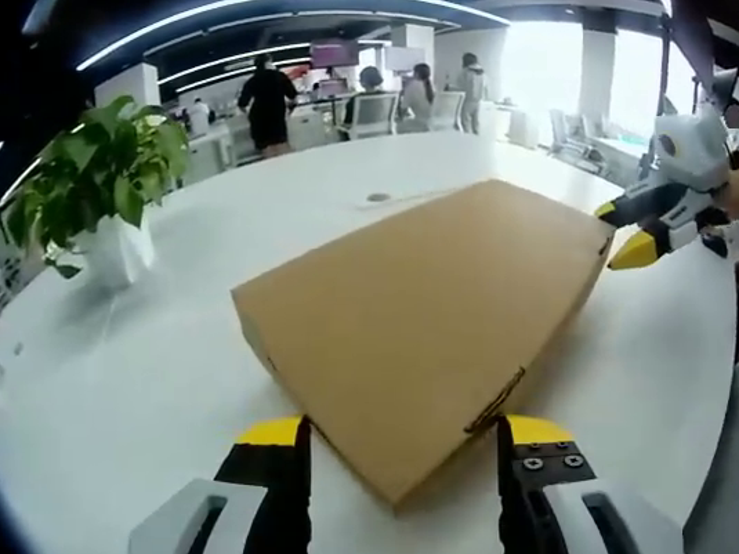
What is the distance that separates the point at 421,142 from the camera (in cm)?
90.7

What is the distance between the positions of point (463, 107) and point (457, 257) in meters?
3.656

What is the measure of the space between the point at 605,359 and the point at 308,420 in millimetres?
256

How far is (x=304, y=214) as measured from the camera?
47.8 centimetres

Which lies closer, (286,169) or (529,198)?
(529,198)

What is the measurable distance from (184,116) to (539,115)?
6.401 meters

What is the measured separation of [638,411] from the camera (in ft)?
0.474

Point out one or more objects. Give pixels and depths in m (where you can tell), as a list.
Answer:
- flat brown cardboard shoe box (424, 306): 0.140 m
- potted plant (98, 181)
- white table (131, 377)

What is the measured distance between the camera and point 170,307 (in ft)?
1.033

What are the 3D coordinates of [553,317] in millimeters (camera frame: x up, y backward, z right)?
(-20, -128, 94)

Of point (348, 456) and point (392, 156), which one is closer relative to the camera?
point (348, 456)

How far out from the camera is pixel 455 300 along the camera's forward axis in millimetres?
142

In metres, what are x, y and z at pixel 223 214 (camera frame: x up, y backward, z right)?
(0.128, -0.537, -0.303)

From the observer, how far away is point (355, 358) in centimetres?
11.9

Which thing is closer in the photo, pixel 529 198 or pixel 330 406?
pixel 330 406

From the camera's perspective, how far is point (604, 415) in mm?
154

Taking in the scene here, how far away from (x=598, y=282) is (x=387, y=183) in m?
0.431

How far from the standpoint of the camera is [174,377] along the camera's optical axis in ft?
0.747
